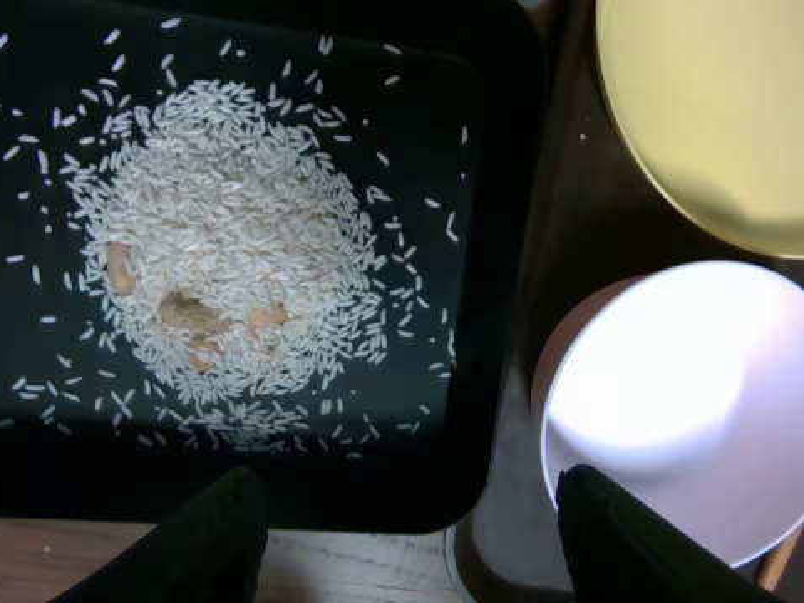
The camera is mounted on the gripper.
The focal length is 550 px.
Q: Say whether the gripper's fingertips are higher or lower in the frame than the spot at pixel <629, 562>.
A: Higher.
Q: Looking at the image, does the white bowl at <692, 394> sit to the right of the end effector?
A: Yes.
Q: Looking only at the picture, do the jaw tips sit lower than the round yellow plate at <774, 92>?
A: Yes.
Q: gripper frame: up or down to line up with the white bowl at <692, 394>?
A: Down.
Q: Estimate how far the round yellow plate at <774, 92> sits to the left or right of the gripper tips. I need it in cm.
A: Right by 15.3 cm.
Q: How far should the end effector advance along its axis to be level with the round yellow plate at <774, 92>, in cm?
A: Around 16.9 cm.
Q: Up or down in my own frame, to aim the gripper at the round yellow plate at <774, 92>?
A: Up.
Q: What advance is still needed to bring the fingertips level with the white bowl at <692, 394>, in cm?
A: Around 12.6 cm.
